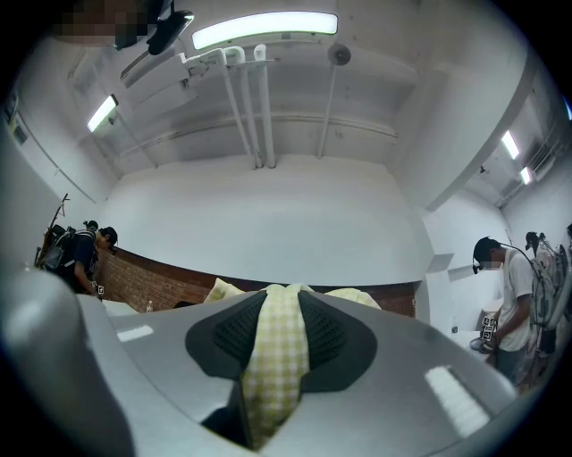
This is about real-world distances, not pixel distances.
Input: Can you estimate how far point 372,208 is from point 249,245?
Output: 1362 millimeters.
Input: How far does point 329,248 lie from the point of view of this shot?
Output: 1163 millimeters.
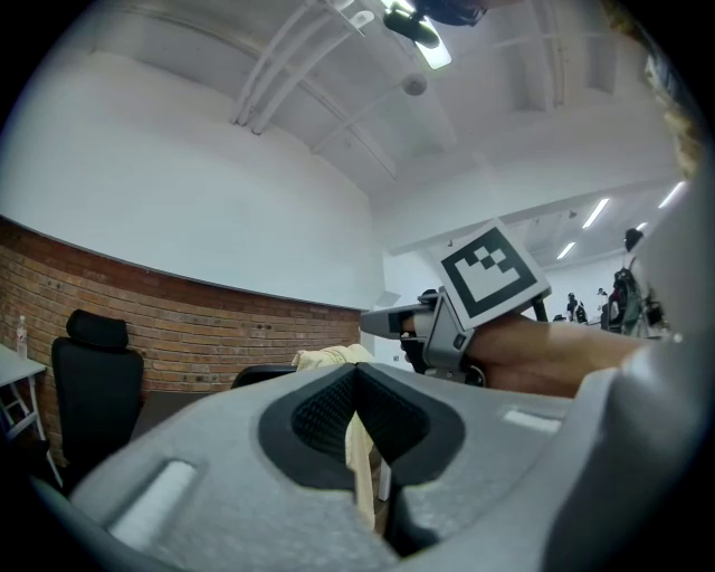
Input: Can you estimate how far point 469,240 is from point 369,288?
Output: 1884 millimeters.
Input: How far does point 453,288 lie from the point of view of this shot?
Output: 116 millimeters.
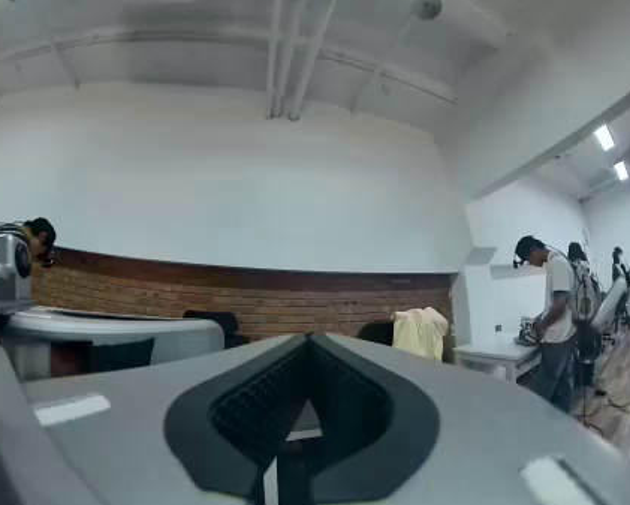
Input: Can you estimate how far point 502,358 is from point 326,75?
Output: 2733 millimeters.
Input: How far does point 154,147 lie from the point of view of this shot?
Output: 1448 millimeters.
